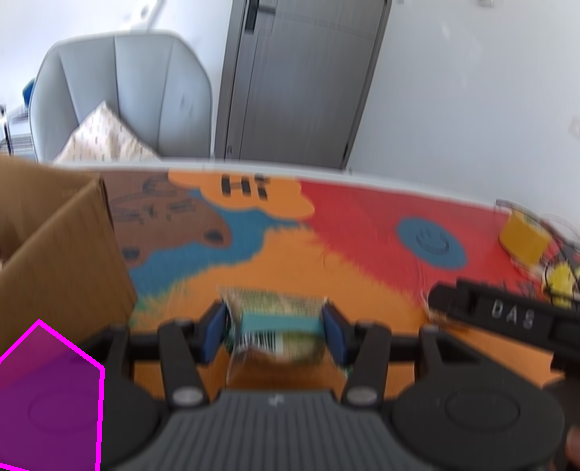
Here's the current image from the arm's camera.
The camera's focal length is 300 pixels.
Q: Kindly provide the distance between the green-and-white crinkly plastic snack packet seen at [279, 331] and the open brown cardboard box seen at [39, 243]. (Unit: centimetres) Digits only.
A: 10.1
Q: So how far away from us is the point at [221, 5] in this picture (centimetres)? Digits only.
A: 118.3
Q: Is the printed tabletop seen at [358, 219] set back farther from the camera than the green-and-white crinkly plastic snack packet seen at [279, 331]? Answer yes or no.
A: Yes.
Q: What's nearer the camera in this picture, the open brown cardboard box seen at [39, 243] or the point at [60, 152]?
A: open brown cardboard box seen at [39, 243]
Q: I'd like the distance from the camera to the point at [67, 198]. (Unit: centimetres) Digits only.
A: 10.7
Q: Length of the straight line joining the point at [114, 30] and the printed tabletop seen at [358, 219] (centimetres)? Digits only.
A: 168.8
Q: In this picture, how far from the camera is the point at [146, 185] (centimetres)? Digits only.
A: 28.1
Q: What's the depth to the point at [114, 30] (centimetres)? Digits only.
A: 110.7
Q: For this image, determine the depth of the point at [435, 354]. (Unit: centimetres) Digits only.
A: 7.7
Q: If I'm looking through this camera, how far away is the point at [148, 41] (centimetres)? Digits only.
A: 57.3
